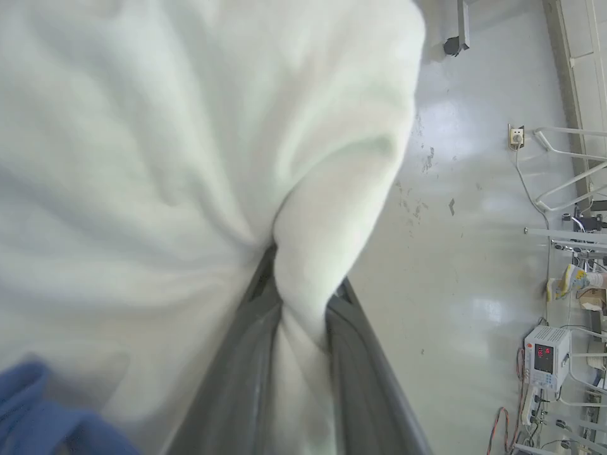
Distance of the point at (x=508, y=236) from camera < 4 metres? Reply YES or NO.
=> YES
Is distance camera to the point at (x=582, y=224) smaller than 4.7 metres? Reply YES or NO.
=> YES
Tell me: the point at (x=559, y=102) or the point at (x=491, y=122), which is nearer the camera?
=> The point at (x=491, y=122)
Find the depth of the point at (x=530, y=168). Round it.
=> Around 1.7 metres
